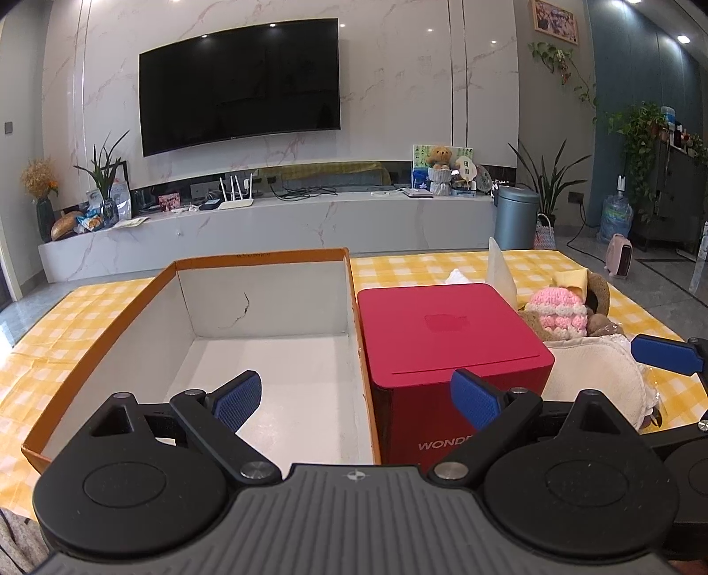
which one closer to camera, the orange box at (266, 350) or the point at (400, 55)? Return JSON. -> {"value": "orange box at (266, 350)"}
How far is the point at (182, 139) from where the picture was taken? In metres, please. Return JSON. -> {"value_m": 1.57}
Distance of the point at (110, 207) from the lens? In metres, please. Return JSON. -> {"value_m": 1.61}
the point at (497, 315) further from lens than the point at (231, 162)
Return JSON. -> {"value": false}
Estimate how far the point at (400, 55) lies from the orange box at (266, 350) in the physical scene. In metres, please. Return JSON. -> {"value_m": 1.94}
